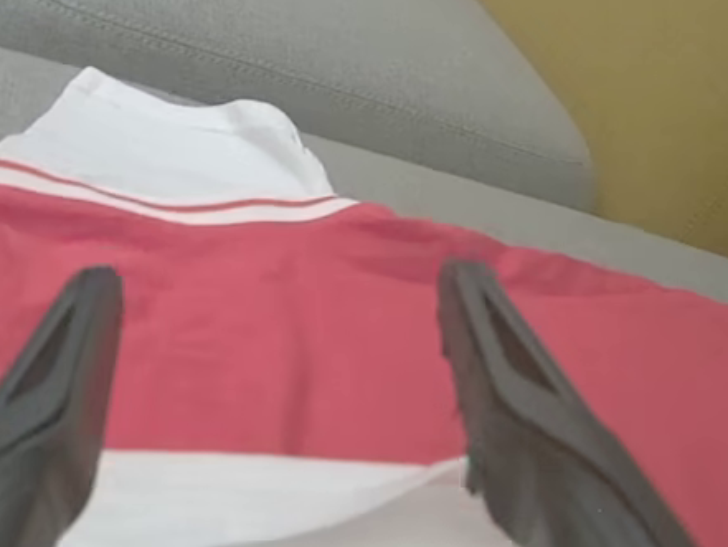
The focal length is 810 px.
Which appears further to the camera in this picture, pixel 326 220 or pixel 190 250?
pixel 326 220

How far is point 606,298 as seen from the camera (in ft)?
1.295

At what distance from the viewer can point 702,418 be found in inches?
13.57

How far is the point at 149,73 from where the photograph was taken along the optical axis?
529 millimetres

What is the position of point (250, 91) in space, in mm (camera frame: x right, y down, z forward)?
(-81, -130, 566)

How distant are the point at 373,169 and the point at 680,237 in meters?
0.408

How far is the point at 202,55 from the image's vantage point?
0.543m

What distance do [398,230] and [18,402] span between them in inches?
10.00

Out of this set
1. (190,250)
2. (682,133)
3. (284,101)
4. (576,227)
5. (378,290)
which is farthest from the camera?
(682,133)

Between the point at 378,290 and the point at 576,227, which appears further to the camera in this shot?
the point at 576,227

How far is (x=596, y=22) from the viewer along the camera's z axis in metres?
0.845

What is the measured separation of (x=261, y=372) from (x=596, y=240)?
0.955 feet

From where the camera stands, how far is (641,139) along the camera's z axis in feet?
2.497

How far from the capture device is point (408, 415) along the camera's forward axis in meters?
0.264

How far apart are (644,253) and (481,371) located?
436mm

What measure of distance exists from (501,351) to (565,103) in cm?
81.1

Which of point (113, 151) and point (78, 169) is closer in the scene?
point (78, 169)

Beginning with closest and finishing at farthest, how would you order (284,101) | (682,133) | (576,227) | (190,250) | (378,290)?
(190,250) → (378,290) → (576,227) → (284,101) → (682,133)

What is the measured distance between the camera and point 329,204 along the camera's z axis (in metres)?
0.331

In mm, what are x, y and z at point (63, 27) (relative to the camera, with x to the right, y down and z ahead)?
(-197, -162, 503)

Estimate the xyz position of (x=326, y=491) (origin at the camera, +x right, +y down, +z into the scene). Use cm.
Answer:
(-0.9, 5.1, 19.4)

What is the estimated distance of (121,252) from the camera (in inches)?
10.22

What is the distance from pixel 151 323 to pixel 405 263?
0.118 meters
